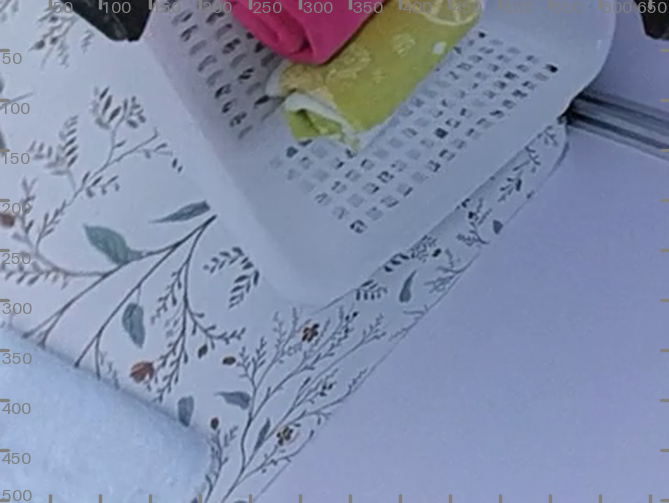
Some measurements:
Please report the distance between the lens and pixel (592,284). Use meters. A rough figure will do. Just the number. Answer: 0.44
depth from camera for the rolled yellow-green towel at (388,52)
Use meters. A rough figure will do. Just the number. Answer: 0.28
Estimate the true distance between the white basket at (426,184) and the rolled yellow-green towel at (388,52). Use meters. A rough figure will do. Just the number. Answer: 0.07
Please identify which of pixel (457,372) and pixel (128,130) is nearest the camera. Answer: pixel (128,130)
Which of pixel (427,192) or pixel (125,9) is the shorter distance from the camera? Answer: pixel (125,9)
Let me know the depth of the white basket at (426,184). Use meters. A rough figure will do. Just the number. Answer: 0.28
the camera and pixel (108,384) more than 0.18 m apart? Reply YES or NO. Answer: YES.
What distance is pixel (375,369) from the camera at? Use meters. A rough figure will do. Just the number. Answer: 0.48
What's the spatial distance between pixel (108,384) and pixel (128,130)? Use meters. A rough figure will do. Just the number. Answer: 0.15
